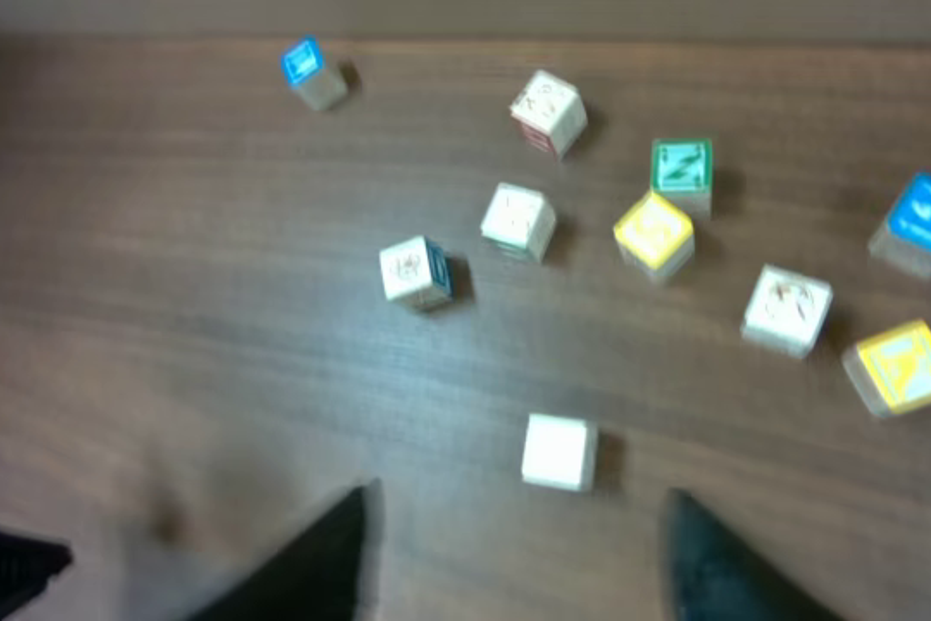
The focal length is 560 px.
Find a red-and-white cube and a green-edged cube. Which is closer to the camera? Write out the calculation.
Red-and-white cube: pixel (547, 109), depth ≈ 32.2 cm
Green-edged cube: pixel (681, 156), depth ≈ 29.1 cm
Comparison: 29.1 < 32.2
Closer to the camera: green-edged cube
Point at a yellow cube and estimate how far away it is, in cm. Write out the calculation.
Pixel: (654, 230)
Endpoints: (629, 211), (682, 264)
Span in the image = √((682 − 629)² + (264 − 211)²) = 75 px
Real span ≈ 4.0 cm
Distance from the camera = focal length × real span ÷ span in the image = 560 × 4.0 ÷ 75 = 29.9 cm
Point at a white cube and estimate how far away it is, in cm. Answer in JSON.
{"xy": [792, 299], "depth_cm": 25.6}
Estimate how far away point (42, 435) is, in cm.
41.8
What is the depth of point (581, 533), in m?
0.29
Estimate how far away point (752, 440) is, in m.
0.27
